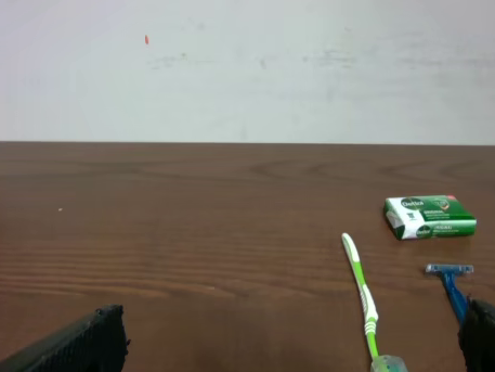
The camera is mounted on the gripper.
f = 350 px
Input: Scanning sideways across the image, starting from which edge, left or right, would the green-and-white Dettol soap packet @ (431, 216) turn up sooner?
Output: Right.
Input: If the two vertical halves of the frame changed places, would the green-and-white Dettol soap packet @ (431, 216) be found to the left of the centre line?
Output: Yes.
